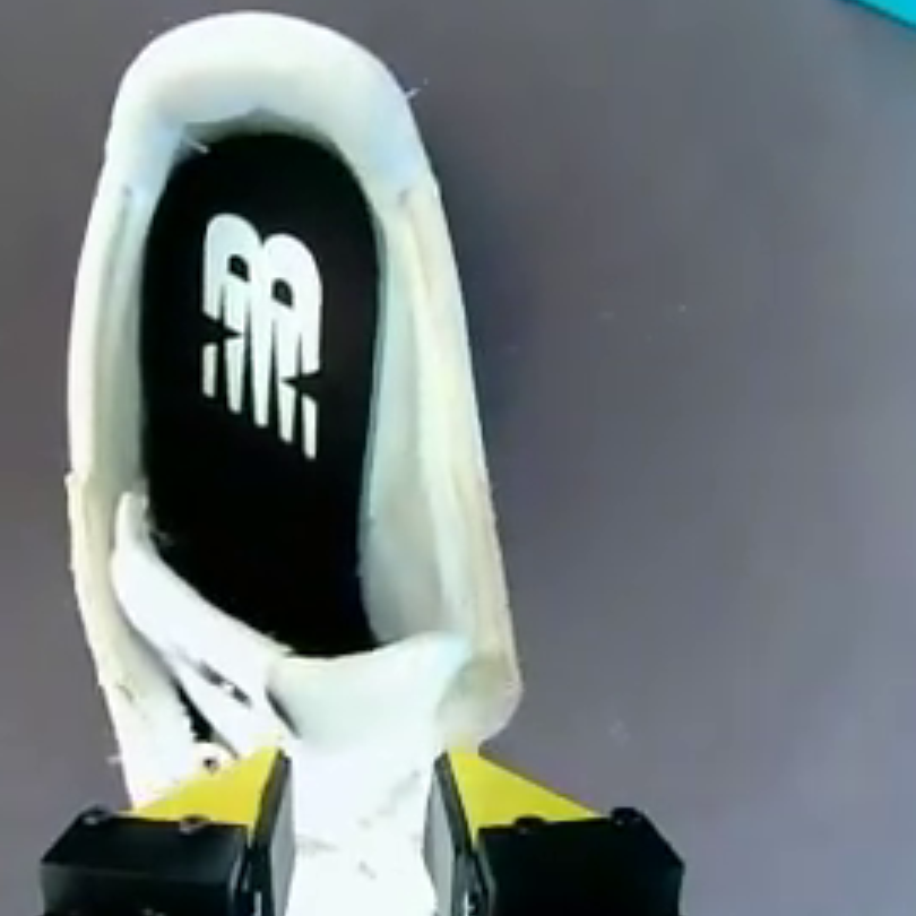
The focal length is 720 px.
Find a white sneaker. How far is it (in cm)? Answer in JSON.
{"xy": [290, 568], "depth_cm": 18.6}
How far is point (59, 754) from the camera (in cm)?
23.2
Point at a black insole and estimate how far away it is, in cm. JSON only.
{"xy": [259, 266], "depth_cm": 16.5}
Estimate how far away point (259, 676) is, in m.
0.12
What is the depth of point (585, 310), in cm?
21.8
